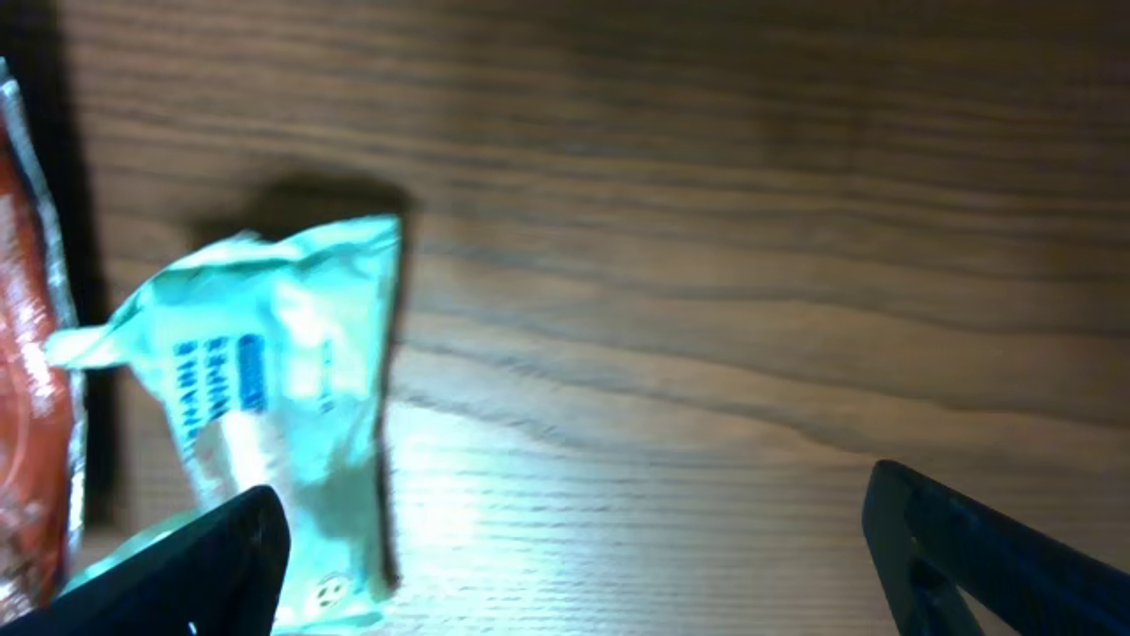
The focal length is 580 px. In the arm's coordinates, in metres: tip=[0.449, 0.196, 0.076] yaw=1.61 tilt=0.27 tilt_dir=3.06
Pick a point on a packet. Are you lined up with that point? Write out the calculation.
Packet: at (249, 329)
Where the gripper would land: (552, 387)
Offset right in the image ≈ -0.071 m
Offset up in the image ≈ 0.025 m
Image right, in the arm's axes = (cos(yaw), sin(yaw)) = (cos(1.61), sin(1.61)) = (-0.039, 0.999)
Image up, in the arm's axes = (-sin(yaw), cos(yaw)) = (-0.999, -0.039)
Move = offset right * image right + offset up * image up = -0.071 * (-0.039, 0.999) + 0.025 * (-0.999, -0.039) = (-0.022, -0.072) m
Target = tip + move = (0.449, 0.196) + (-0.022, -0.072) = (0.427, 0.124) m
Length of the move = sqrt((-0.022)^2 + (-0.072)^2) = 0.075 m
Lined up (within 0.02 m)? 0.075 >= 0.02, so no
